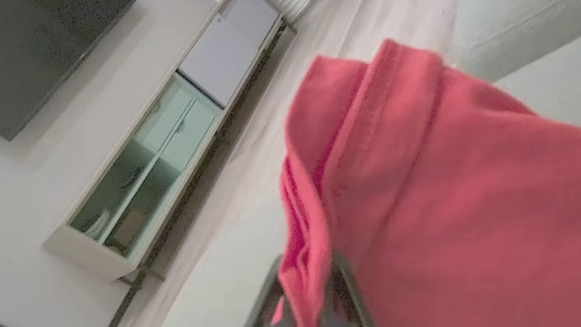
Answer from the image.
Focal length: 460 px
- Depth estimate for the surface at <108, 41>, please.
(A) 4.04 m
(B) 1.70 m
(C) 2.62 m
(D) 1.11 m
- (C)
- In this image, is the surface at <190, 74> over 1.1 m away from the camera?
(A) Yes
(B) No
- (A)
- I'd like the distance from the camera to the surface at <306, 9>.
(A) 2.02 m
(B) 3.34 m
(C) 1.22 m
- (B)
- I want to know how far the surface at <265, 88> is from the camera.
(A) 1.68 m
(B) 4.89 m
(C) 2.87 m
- (C)
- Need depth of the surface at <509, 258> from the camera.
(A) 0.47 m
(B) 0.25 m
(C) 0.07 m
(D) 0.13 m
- (D)
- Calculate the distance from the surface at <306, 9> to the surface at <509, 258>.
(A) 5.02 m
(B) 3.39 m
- (B)
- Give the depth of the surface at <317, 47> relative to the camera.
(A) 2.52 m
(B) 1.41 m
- (A)
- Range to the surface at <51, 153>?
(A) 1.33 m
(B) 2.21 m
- (B)
